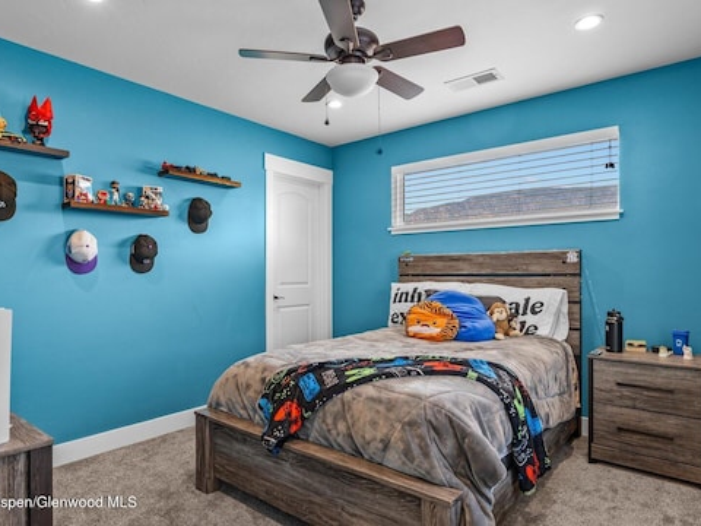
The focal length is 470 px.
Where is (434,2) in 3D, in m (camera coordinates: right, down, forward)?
(0.42, -1.30, 2.38)

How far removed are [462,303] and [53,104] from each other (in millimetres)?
2935

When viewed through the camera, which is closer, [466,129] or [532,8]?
[532,8]

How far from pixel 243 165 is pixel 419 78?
65.3 inches

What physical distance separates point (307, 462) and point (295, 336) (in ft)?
8.54

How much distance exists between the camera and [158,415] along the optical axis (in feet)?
11.2

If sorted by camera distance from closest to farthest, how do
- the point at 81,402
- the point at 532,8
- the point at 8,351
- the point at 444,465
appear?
the point at 8,351 → the point at 444,465 → the point at 532,8 → the point at 81,402

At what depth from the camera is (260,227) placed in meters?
4.22

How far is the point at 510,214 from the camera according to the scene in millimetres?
3873

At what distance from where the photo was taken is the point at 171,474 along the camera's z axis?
2702mm

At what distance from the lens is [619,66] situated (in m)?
3.16

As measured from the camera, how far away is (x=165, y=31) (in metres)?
2.61

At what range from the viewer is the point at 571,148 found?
11.8ft

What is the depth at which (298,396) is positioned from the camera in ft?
7.01

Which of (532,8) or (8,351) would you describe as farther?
(532,8)

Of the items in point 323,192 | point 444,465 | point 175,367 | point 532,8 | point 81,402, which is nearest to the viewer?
point 444,465

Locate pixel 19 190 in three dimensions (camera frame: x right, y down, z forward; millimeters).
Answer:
(-1950, -425, 2711)

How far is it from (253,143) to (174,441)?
8.19 feet

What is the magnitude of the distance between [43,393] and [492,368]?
102 inches

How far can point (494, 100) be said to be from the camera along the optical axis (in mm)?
3745

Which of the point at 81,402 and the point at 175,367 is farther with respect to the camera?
the point at 175,367

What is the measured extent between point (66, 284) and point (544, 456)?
2.89 meters

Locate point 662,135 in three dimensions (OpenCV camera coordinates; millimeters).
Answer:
(2031, -834, 3178)
